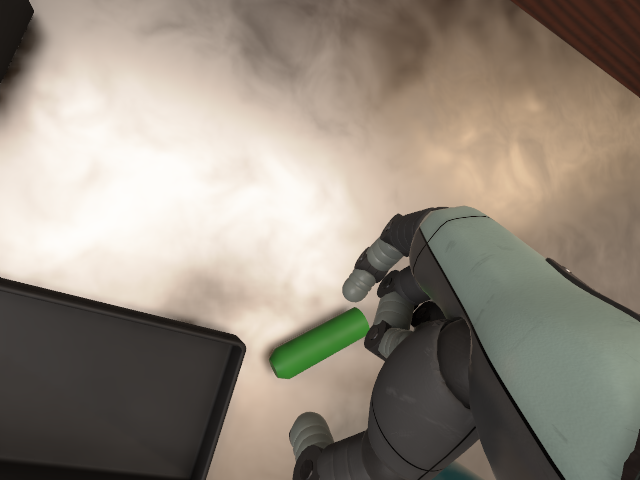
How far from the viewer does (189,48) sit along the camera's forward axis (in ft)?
1.056

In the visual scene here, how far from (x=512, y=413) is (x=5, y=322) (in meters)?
0.317

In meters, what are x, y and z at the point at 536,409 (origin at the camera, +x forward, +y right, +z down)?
(0.068, 0.038, 0.030)

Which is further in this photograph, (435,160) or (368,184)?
(435,160)

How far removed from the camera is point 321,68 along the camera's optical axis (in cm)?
36.8

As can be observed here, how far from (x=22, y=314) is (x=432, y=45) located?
0.452m

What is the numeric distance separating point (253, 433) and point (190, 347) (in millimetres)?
94

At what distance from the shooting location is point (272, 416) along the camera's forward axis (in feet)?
1.092

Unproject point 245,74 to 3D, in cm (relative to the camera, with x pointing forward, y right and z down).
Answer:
(33.9, -6.6, -14.7)

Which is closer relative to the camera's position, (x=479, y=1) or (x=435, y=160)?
(x=435, y=160)

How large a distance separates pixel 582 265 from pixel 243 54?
48.0 cm

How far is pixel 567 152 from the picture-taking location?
49.5 cm

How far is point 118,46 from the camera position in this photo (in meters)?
0.301

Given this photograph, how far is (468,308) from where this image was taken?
0.308 ft

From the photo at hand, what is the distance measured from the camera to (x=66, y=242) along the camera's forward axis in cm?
28.2

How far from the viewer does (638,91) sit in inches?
73.02

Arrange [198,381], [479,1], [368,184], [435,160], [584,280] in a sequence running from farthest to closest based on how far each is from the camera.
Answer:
[584,280]
[479,1]
[435,160]
[368,184]
[198,381]

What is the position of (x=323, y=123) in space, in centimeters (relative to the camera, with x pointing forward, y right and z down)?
(36.5, 0.3, -11.1)

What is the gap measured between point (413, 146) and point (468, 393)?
349mm

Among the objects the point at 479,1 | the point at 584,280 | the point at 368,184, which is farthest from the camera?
the point at 584,280

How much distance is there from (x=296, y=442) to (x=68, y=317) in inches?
8.46

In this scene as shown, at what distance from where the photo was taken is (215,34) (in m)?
0.331

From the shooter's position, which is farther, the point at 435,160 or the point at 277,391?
the point at 435,160
